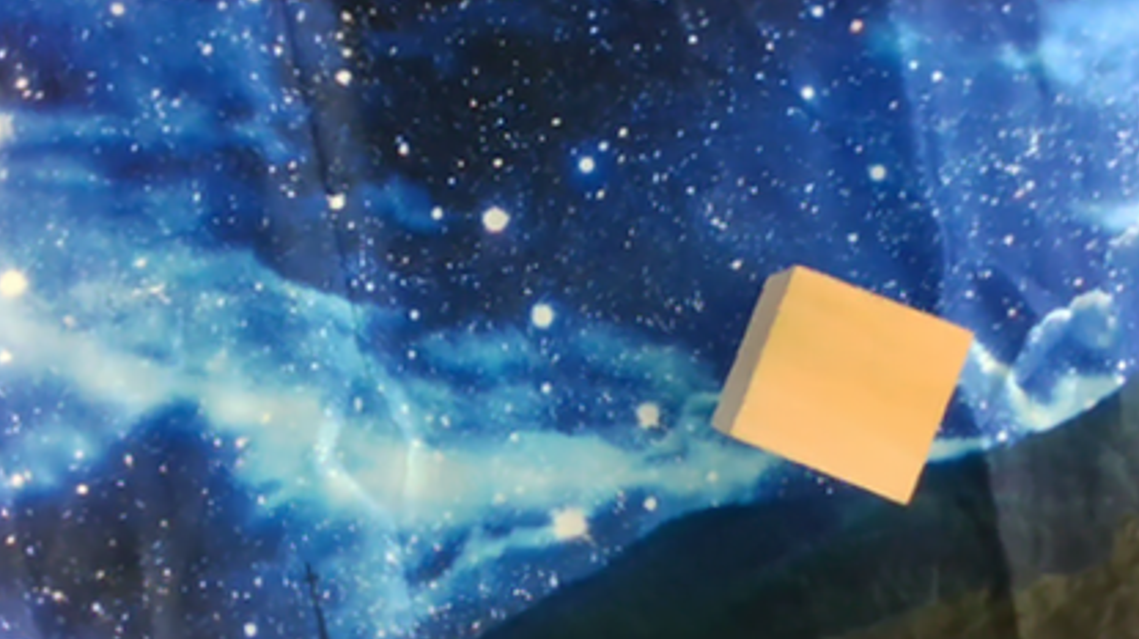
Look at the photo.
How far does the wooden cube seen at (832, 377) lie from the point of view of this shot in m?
Approximately 0.380m.
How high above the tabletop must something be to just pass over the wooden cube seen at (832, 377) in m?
Approximately 0.057m.
